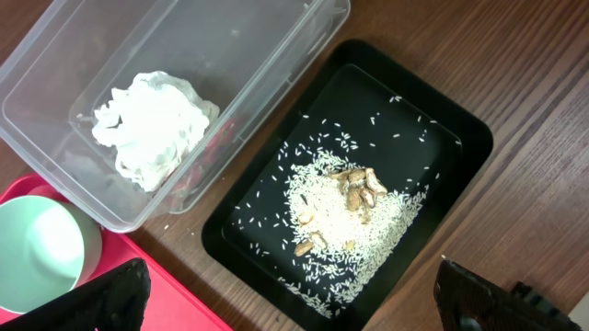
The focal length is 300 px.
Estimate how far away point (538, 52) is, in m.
0.33
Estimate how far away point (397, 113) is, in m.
0.33
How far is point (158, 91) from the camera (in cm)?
30.5
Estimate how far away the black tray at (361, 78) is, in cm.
30.6
